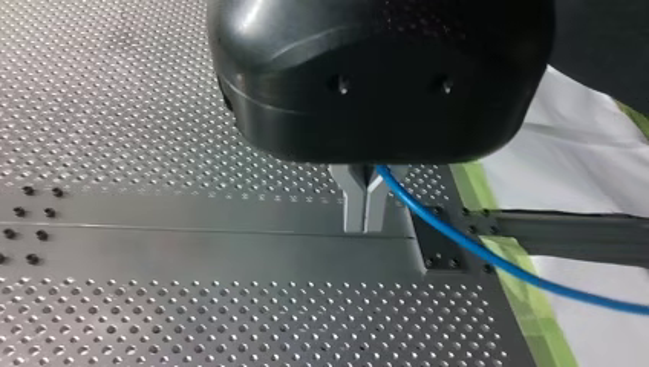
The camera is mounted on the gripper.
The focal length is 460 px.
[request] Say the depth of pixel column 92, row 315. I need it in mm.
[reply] 440 millimetres
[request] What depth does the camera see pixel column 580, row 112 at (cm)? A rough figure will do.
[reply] 88 centimetres
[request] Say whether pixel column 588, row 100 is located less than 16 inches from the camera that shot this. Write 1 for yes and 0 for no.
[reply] 0
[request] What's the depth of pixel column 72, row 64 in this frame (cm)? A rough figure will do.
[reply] 68 centimetres
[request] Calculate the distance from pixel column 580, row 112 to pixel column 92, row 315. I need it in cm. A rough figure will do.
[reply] 86 centimetres
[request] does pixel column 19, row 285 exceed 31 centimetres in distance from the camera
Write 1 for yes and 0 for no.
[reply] 1
